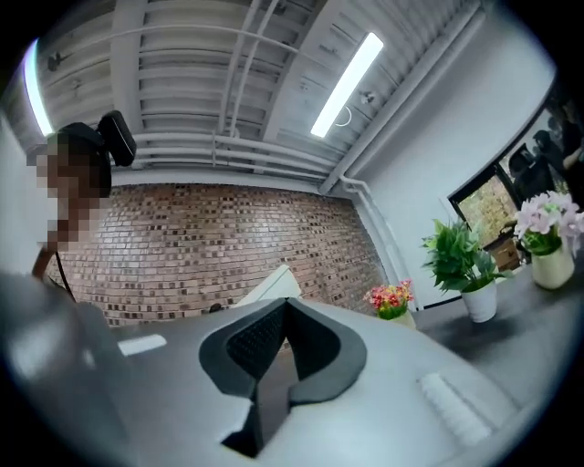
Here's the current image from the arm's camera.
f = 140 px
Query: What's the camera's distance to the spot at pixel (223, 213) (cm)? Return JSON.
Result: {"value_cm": 143.1}
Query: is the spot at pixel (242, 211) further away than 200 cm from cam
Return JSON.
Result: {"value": false}
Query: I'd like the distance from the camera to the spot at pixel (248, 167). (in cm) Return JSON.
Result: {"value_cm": 165.4}
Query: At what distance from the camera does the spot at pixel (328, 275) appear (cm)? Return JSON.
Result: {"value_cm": 157.3}
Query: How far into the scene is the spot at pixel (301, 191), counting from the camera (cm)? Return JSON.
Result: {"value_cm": 216.6}
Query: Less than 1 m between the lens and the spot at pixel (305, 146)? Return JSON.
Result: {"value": false}
